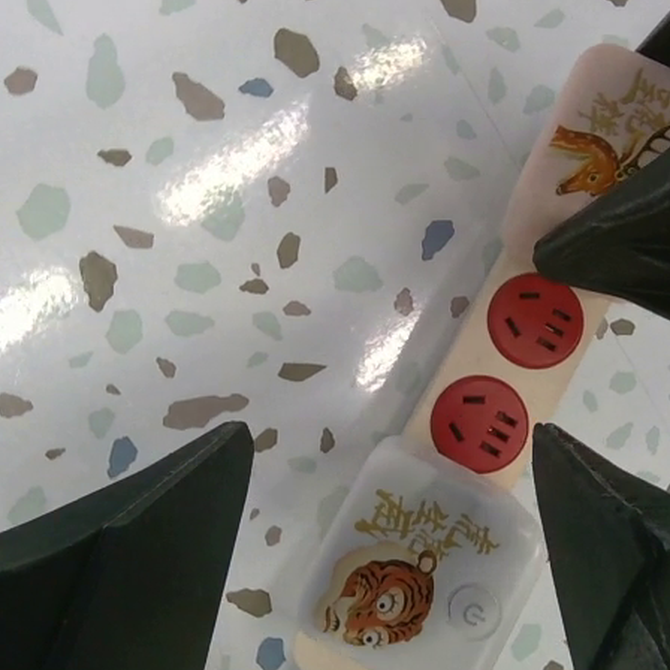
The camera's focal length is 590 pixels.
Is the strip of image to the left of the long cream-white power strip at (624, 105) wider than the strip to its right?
Yes.
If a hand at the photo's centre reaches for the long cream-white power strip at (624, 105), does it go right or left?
Right.
